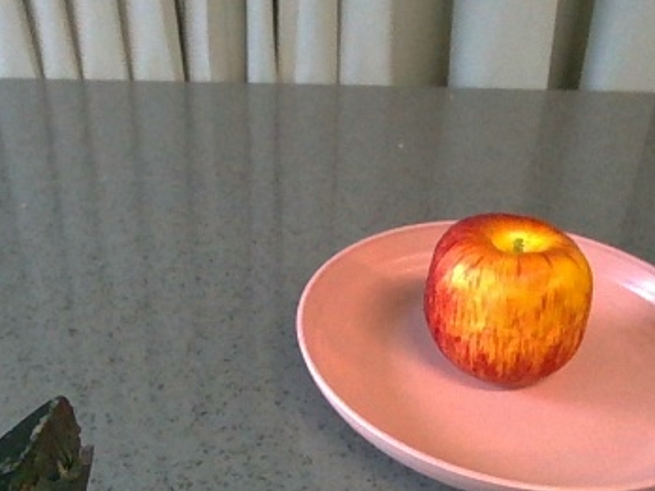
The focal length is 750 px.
> Going by the picture, should the apple be shifted left or right to make it less off-centre?
left
> To get rid of the apple with a single half-width crop, which side should I cut away, right or left?
right
